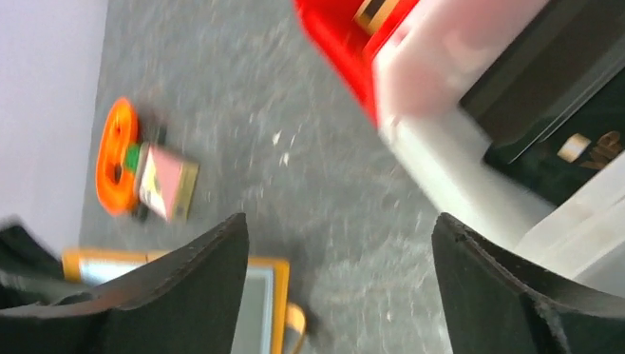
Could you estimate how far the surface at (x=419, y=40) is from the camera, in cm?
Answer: 19.2 centimetres.
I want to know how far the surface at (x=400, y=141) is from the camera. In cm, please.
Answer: 23.3 centimetres.
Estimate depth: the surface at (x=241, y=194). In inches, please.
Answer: 15.9 inches.
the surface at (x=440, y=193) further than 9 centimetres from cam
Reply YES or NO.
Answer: YES.
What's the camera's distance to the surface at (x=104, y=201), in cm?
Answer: 57.9 centimetres.
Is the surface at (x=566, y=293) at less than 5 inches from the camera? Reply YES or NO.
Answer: YES.
